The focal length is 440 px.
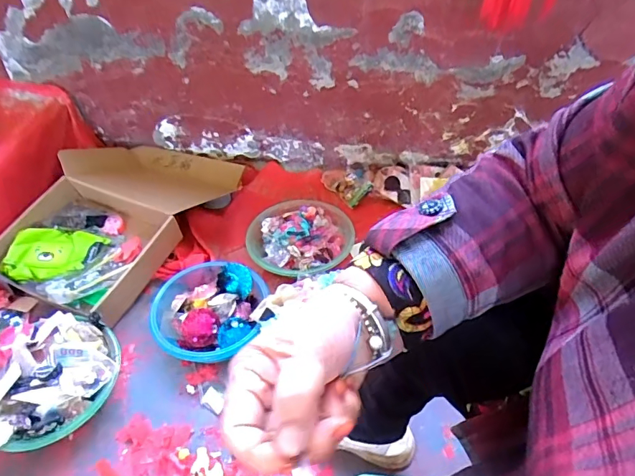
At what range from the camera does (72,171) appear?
1.053 m

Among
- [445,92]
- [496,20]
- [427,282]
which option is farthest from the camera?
[445,92]

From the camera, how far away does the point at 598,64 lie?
3.219 feet

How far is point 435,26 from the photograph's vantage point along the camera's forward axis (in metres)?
0.975

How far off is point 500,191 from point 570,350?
0.123 m

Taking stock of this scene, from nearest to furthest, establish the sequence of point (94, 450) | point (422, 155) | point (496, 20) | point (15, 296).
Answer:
point (94, 450) → point (496, 20) → point (15, 296) → point (422, 155)

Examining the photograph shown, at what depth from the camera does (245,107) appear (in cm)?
119.1

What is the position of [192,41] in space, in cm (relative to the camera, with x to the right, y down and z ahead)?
(-32.2, -50.5, 112.4)

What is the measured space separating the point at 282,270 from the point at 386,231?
0.637m

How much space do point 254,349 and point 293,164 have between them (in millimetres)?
1072

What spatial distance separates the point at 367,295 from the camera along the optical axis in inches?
11.28

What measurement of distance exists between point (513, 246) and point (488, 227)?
0.89 inches

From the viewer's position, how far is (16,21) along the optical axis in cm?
114.6

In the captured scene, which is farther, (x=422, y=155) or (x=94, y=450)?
(x=422, y=155)

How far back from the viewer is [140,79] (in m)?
1.170

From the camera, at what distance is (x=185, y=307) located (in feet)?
2.830

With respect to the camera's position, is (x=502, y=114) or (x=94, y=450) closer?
(x=94, y=450)

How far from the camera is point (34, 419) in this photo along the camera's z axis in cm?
67.5

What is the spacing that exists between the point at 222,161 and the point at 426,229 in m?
1.058

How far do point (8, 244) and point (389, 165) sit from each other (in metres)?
0.964

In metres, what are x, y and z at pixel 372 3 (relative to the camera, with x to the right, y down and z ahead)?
(0.118, -0.503, 0.954)

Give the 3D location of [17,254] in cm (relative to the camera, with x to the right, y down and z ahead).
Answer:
(-67.9, 3.8, 97.4)

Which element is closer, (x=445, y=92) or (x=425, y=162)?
(x=445, y=92)
